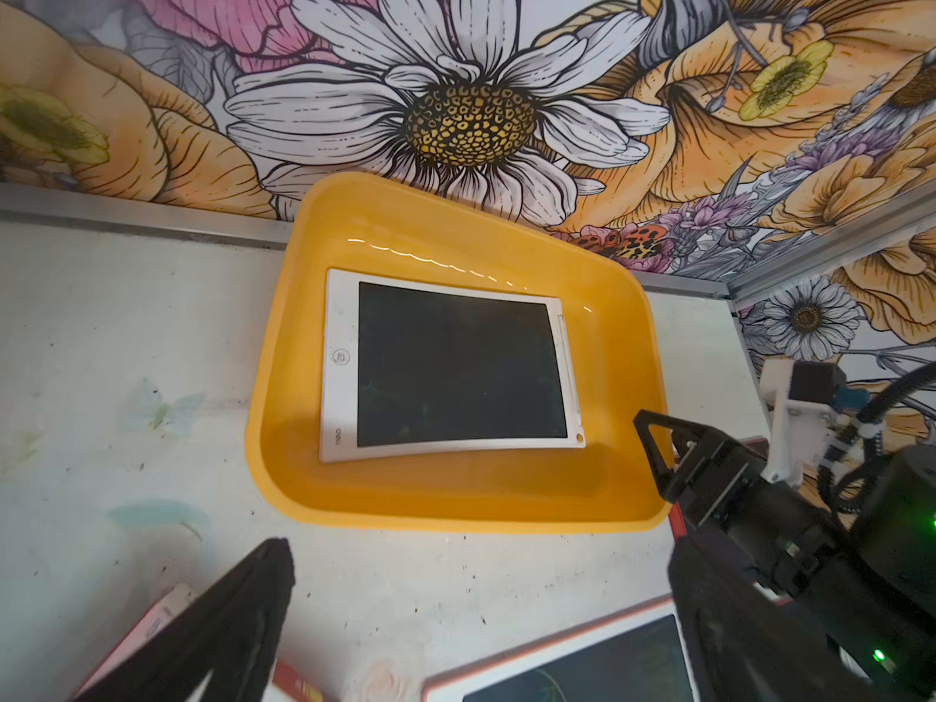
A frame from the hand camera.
What is the depth value of the white-framed tablet at pixel (448,371)? Give it in centimeters.
Answer: 36.0
Based on this wrist cam shot, is the white-framed tablet at pixel (448,371) left of where the TCP is now?
Answer: yep
